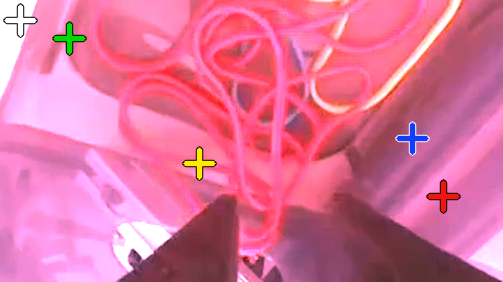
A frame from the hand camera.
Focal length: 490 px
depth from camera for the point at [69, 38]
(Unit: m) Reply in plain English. The depth is 0.162 meters.
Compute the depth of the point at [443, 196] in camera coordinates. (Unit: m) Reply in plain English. Roughly 0.216 meters.
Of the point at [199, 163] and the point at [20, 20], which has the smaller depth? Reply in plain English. It's the point at [20, 20].
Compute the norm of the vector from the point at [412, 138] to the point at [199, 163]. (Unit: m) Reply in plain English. Best guess: 0.089 meters.
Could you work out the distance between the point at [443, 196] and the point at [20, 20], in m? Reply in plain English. Close to 0.184 meters.
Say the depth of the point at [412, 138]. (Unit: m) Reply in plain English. About 0.199 meters from the camera.
